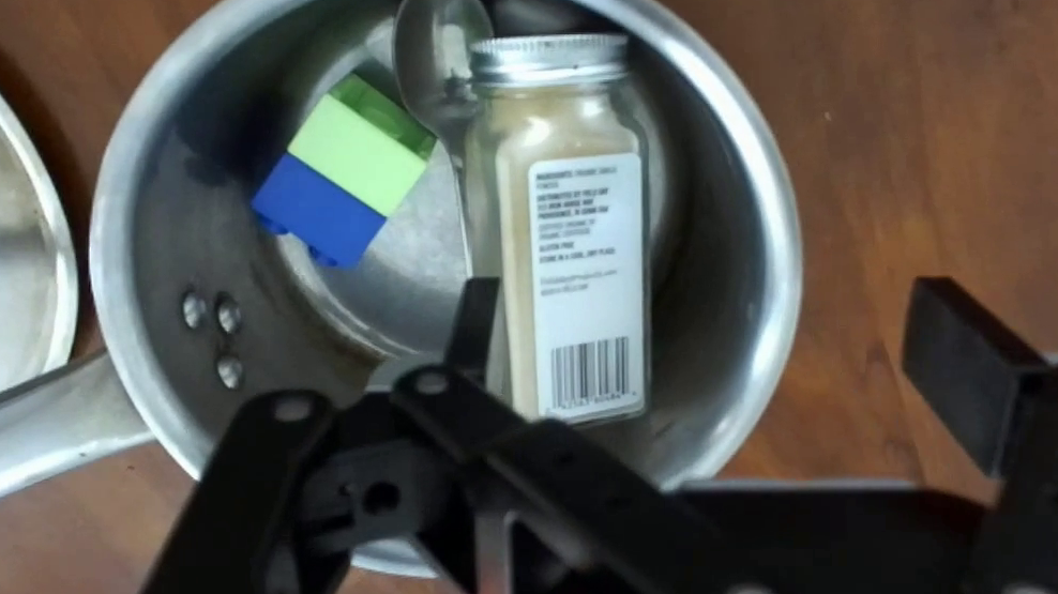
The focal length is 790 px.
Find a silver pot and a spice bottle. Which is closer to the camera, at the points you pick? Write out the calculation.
Silver pot: at (781, 259), depth ≈ 17.0 cm
Spice bottle: at (572, 259), depth ≈ 19.9 cm
Comparison: 17.0 < 19.9
Closer to the camera: silver pot
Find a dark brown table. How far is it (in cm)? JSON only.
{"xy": [942, 97], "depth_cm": 24.9}
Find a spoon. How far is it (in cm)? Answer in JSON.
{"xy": [438, 61], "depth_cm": 19.9}
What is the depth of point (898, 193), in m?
0.260
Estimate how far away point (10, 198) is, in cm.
24.1
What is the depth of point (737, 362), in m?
0.187
